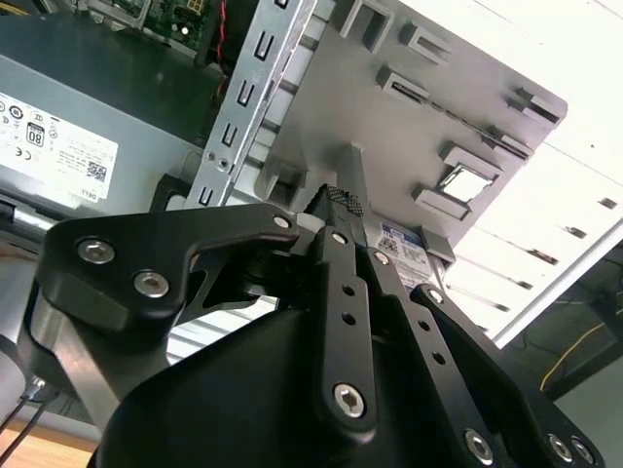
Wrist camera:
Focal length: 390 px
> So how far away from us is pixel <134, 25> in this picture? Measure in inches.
11.1 in
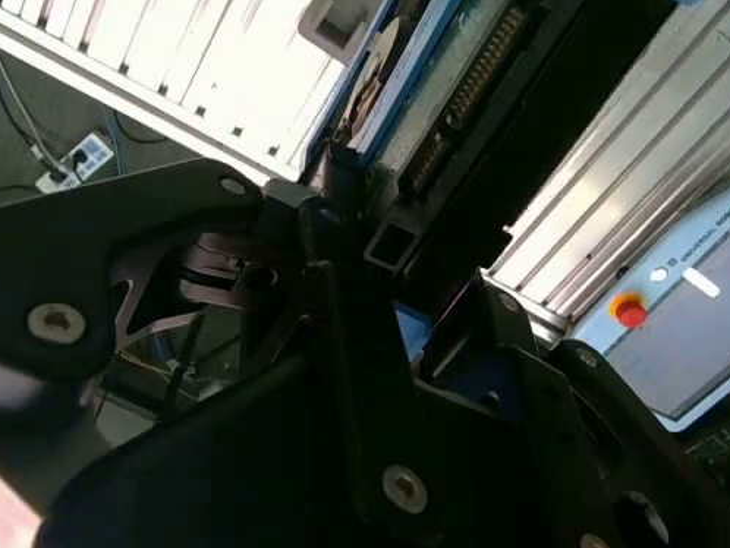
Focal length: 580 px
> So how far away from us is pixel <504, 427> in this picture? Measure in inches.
3.6 in
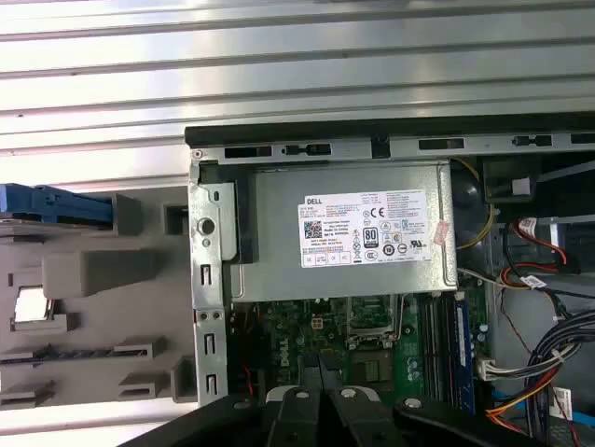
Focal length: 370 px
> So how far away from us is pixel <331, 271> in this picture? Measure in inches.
8.7 in
